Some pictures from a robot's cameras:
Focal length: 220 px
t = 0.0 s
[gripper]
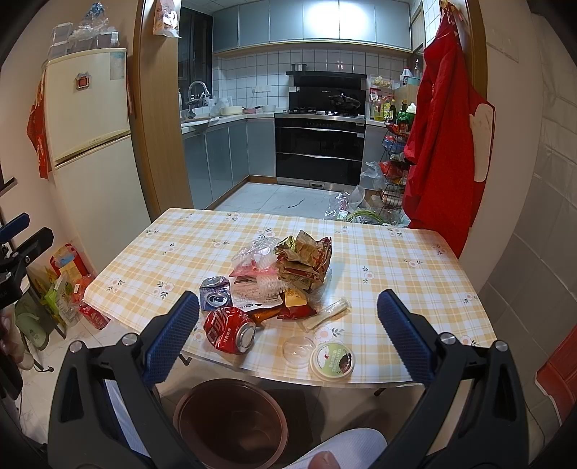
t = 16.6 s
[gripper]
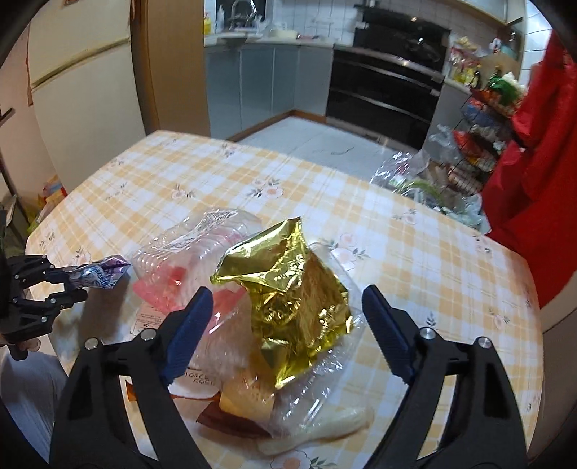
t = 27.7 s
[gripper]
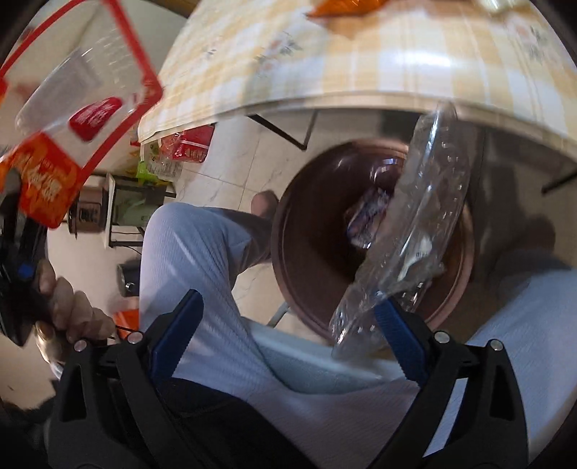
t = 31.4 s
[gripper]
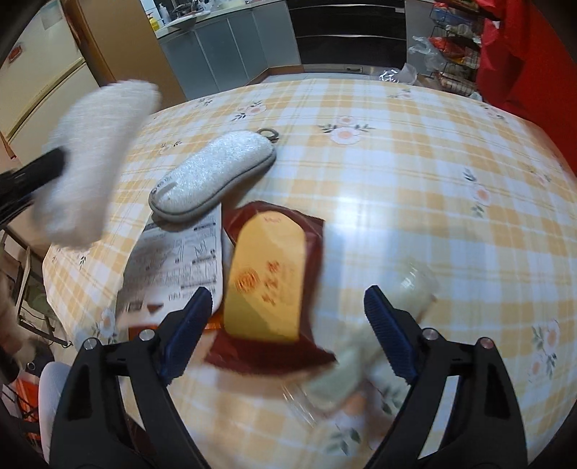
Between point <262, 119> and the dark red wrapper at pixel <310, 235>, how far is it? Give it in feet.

0.8 feet

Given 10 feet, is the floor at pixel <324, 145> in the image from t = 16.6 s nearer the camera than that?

yes

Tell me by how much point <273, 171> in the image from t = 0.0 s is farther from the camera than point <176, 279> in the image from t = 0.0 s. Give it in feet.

5.9 feet

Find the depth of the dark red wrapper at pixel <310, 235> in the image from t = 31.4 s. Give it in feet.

0.5 feet

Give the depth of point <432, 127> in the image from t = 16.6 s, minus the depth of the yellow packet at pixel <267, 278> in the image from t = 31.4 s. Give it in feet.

3.9 feet

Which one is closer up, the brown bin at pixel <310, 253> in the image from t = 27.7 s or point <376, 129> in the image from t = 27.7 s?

the brown bin at pixel <310, 253> in the image from t = 27.7 s

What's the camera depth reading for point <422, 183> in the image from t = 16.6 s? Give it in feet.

3.4 feet

